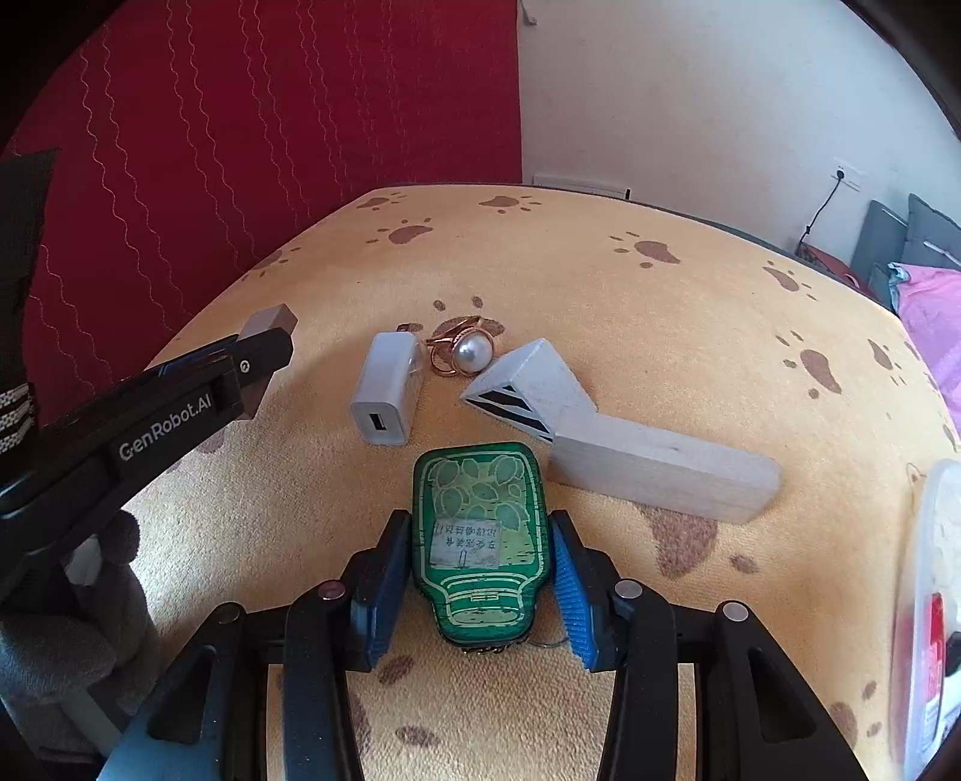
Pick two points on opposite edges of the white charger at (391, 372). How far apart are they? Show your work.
Actual size ~ 5.2 cm
Opposite edges: (373, 444), (403, 330)
Apparent size = sqrt((403 - 373)**2 + (444 - 330)**2) = 118 px
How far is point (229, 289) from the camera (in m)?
0.29
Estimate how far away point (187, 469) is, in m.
0.16
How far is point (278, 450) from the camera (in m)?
0.16
